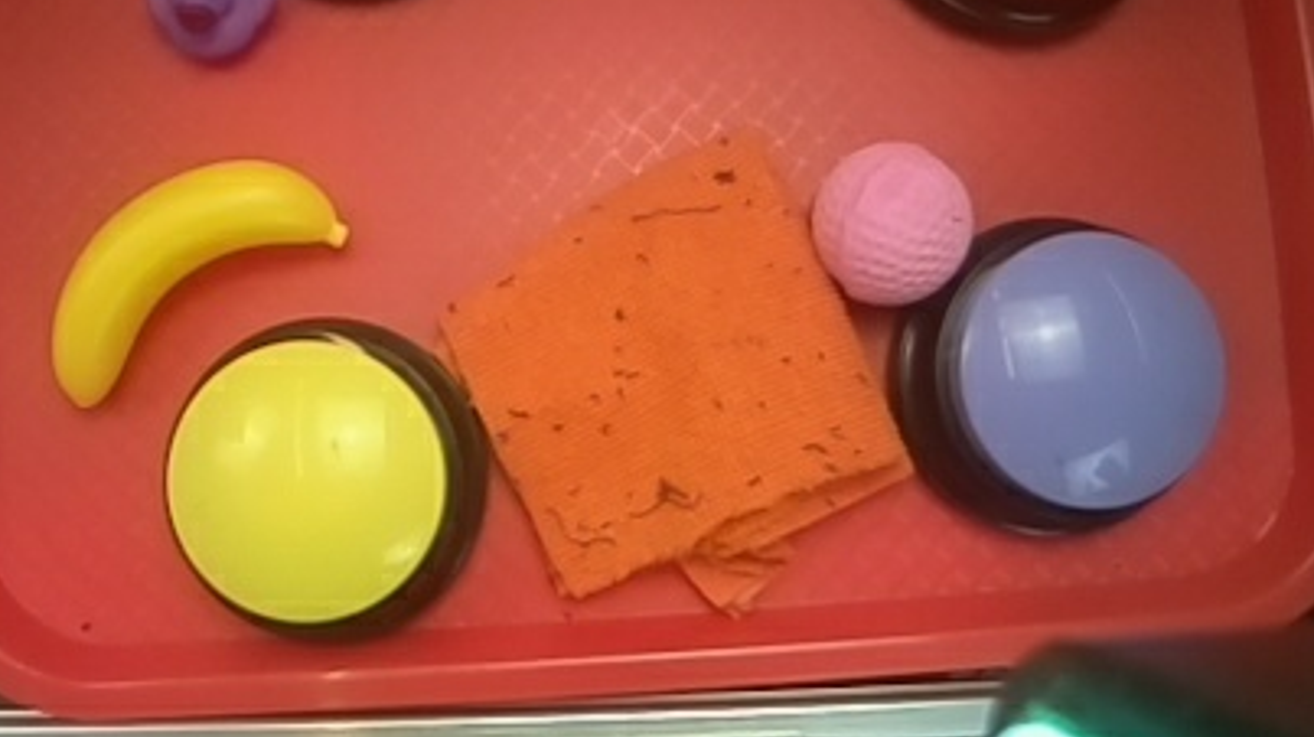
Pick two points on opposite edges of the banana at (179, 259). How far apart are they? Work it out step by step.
True size ≈ 8.1 cm
Edge pixels: (53, 341), (308, 177)
Apparent size = sqrt((308 - 53)^2 + (341 - 177)^2) = 303 px
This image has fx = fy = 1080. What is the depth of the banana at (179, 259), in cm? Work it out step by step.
Depth = focal length * true size / apparent size = 1080 * 8.1 / 303 = 28.9 cm
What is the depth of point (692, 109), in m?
0.304
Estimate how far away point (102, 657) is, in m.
0.287
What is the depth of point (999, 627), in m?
0.291
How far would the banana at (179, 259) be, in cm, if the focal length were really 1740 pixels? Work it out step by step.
Depth = focal length * true size / apparent size = 1740 * 8.1 / 303 = 46.5 cm
